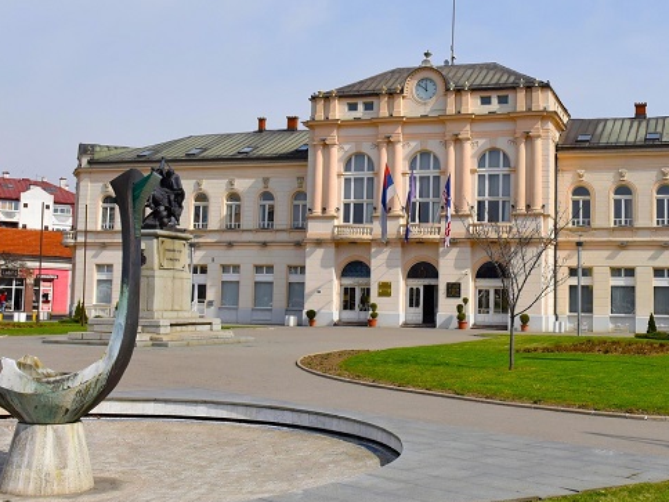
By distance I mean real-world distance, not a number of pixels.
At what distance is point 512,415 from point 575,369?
6668mm

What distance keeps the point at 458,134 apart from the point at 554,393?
111ft

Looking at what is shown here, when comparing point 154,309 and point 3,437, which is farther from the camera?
point 154,309

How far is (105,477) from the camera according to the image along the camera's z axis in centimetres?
1019

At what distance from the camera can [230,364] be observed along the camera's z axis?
2362 centimetres

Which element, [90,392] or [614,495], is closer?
[614,495]

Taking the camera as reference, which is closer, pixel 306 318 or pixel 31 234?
pixel 306 318

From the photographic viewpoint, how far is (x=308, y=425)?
13.3m

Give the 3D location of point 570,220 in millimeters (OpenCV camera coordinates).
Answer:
(13541, -1737, 49286)

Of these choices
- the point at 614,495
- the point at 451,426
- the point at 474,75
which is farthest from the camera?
the point at 474,75

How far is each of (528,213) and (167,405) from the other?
34.8 metres

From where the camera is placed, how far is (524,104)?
47451 mm

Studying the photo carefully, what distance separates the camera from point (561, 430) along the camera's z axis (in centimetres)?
1261

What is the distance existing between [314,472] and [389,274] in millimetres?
39355

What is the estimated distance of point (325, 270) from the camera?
51.2 metres

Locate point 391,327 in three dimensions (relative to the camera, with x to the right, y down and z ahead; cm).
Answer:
(320, 421, 4856)

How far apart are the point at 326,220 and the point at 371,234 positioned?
10.0ft

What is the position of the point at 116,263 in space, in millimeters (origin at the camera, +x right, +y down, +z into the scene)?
(-13806, 762, 57565)

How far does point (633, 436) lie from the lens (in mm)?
12069

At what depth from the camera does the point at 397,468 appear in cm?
929

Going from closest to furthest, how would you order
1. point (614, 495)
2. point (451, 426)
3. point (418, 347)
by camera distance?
1. point (614, 495)
2. point (451, 426)
3. point (418, 347)

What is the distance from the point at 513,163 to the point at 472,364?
90.7ft

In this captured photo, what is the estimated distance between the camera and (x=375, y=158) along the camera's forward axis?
51.3 m
